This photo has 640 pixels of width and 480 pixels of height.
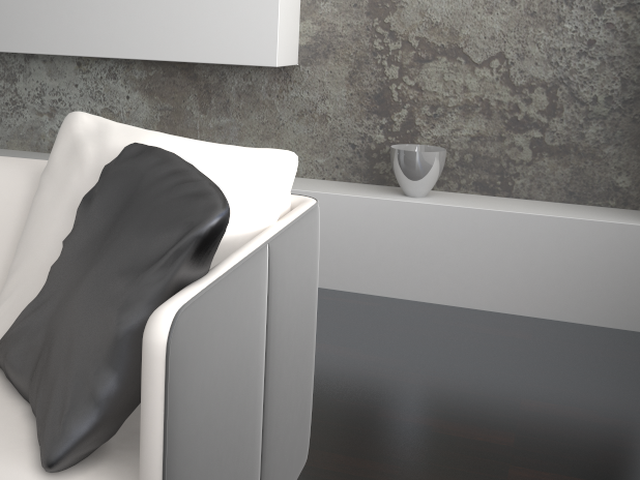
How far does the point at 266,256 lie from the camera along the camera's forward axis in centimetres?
163

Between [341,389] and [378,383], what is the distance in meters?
0.13

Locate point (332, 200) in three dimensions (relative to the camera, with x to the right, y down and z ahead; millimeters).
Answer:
(50, -158, 3607)

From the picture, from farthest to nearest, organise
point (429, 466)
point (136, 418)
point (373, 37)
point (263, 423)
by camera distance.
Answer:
point (373, 37)
point (429, 466)
point (263, 423)
point (136, 418)

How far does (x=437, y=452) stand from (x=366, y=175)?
5.48 ft

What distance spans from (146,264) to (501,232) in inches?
89.3

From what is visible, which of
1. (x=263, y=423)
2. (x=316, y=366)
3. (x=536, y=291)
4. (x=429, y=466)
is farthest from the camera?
(x=536, y=291)

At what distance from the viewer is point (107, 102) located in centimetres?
410

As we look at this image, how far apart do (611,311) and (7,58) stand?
9.41ft

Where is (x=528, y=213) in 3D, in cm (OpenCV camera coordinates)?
(76, -10, 342)

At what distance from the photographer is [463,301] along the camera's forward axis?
11.7 ft

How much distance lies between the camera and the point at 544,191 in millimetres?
3659

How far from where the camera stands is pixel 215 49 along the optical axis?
11.8ft

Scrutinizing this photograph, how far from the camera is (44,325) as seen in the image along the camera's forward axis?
1597 millimetres

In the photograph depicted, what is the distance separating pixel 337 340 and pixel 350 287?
58 centimetres

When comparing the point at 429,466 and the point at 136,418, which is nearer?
the point at 136,418

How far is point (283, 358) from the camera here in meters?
1.80

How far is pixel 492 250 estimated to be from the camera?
3.48 meters

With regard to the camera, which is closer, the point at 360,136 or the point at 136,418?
the point at 136,418

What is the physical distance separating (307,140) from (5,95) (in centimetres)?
152

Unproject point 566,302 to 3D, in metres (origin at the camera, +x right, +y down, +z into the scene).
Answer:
(0.89, 0.22, 3.45)

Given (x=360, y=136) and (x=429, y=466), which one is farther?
(x=360, y=136)

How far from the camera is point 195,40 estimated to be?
143 inches
